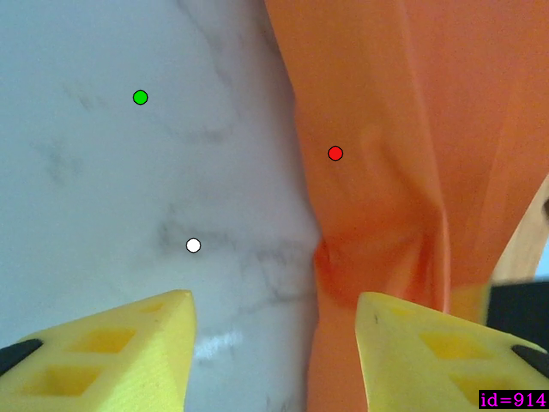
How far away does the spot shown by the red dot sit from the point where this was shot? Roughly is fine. 13 centimeters.
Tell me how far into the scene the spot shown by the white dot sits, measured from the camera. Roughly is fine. 12 centimeters.
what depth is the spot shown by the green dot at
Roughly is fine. 11 centimeters.
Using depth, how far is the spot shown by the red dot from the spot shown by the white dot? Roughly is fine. 7 centimeters.
